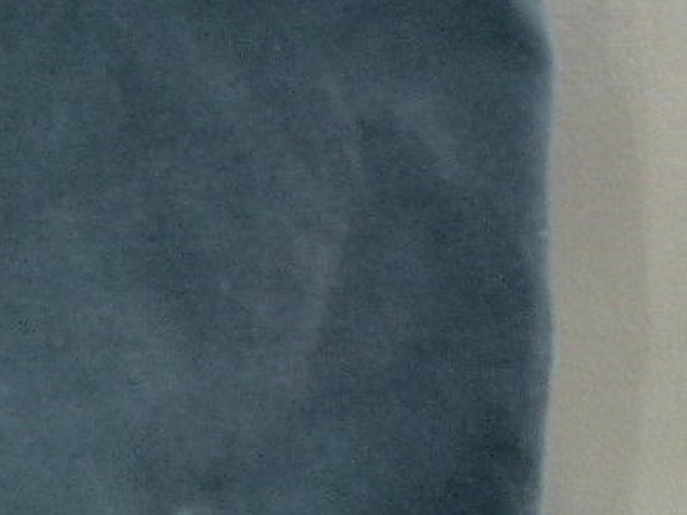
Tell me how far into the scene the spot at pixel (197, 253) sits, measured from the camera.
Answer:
Around 0.122 m.
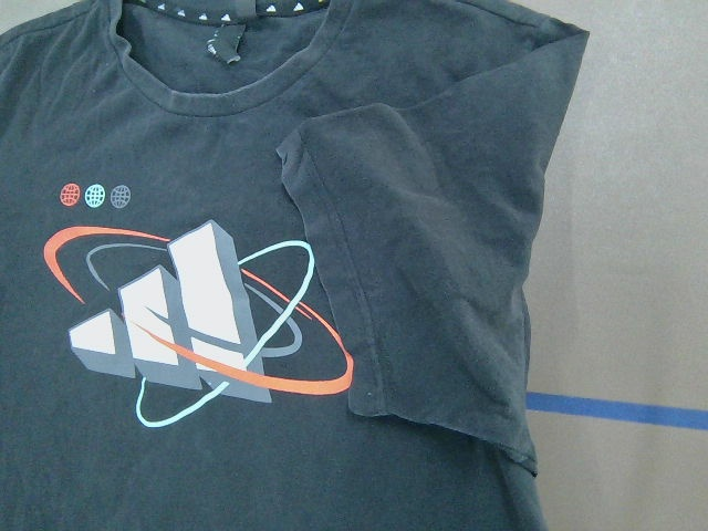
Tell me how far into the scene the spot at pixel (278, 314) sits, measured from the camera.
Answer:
Around 0.332 m.
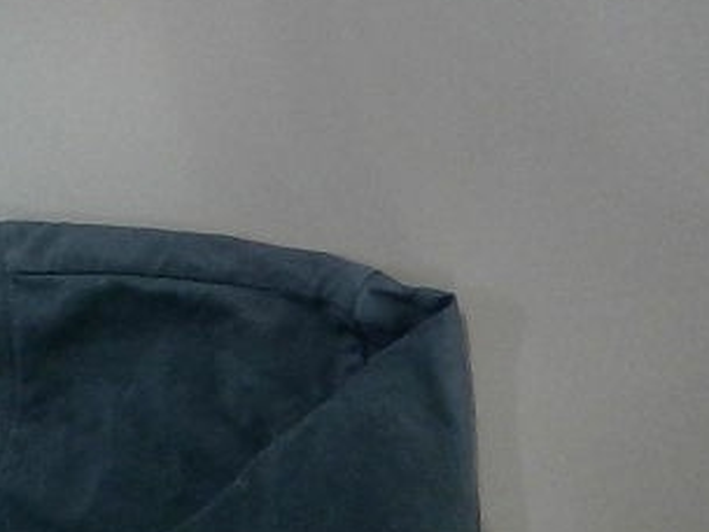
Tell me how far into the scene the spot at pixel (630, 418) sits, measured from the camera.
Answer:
Around 0.277 m.
